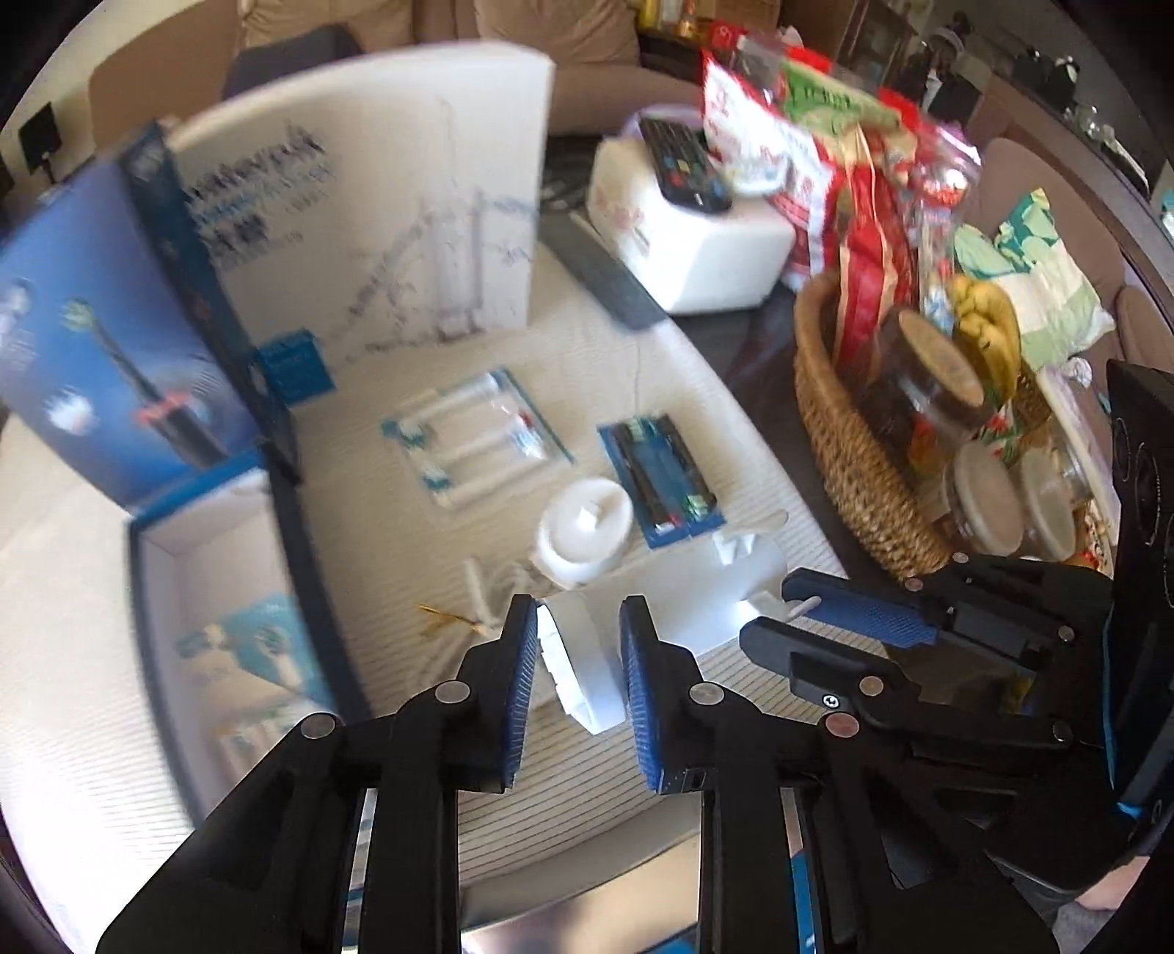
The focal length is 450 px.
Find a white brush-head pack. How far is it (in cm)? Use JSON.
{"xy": [469, 433], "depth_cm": 26.8}
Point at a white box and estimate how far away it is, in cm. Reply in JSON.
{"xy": [697, 235], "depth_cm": 27.2}
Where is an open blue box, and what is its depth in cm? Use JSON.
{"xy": [220, 587], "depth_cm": 19.8}
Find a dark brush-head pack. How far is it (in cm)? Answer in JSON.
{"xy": [664, 477], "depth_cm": 26.6}
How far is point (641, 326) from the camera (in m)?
0.327
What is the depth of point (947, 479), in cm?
21.5
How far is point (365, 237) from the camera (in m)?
0.192
